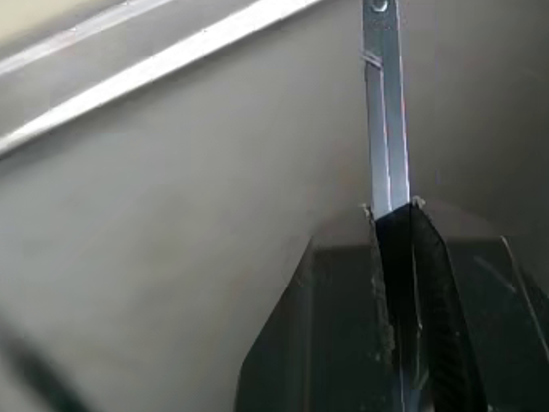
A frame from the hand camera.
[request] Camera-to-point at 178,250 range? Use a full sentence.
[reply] The z-distance from the camera to the point at 178,250 is 21 cm.
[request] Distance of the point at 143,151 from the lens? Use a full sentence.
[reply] In camera coordinates, the point at 143,151 has a depth of 24 cm.
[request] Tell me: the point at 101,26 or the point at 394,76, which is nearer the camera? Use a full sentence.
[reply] Of the point at 394,76 and the point at 101,26, the one nearer the lens is the point at 394,76.
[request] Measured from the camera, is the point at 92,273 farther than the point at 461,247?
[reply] Yes
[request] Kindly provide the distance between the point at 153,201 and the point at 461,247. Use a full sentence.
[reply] Between the point at 153,201 and the point at 461,247, the distance is 17 cm.
